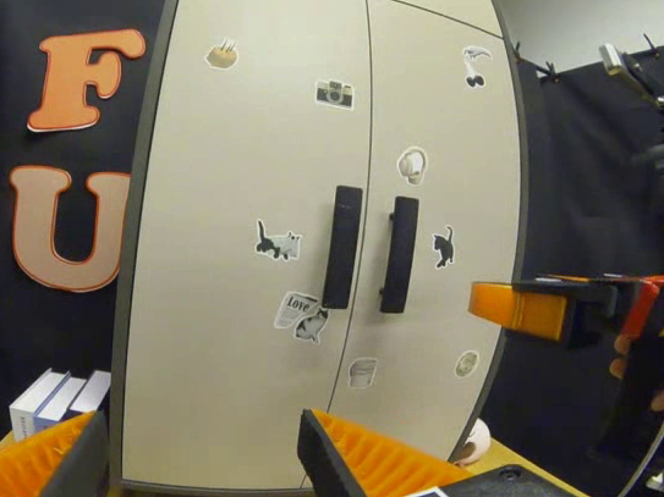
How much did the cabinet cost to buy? The photo can't tell us what the cabinet cost.
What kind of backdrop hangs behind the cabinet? A black cloth or curtain
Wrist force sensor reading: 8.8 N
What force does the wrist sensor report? 8.8 N
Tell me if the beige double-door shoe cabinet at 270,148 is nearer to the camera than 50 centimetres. yes
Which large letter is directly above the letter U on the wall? The letter F
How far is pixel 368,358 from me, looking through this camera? 48.7 centimetres
